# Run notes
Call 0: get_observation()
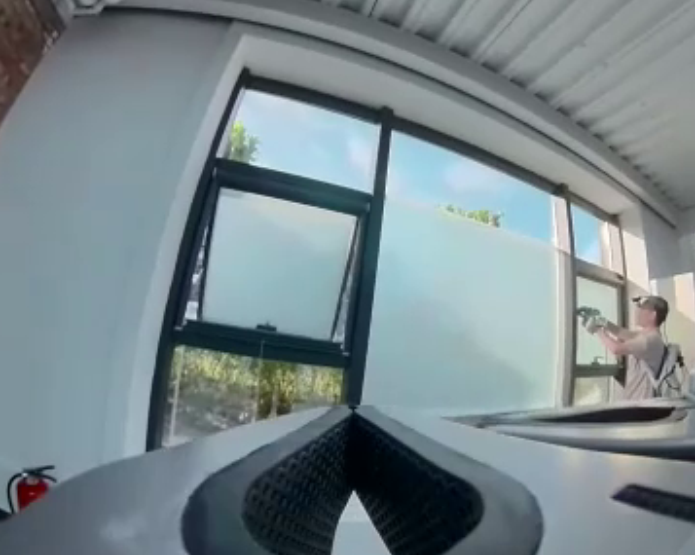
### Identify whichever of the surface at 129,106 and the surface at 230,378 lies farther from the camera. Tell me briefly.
The surface at 230,378 lies farther out.

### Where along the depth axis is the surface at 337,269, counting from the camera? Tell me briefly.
Maybe 173 cm.

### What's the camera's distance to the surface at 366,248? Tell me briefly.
Roughly 152 cm from the viewpoint.

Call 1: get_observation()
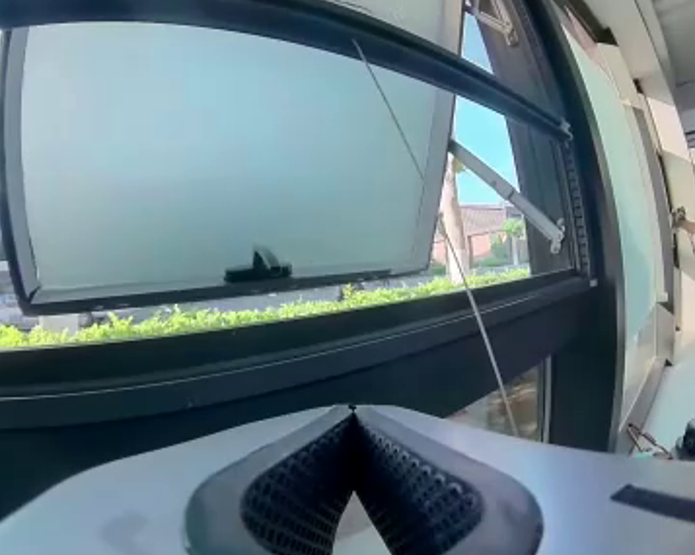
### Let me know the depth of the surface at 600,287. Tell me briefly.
I'd say 39 cm.

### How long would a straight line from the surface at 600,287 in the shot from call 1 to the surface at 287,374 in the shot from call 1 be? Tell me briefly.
50 cm

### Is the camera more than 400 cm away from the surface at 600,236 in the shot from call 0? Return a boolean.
False

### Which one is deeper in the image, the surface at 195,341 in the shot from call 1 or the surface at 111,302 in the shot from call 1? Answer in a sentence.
I'd go with the surface at 111,302 in the shot from call 1.

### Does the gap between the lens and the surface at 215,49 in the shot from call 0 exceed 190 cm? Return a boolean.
False

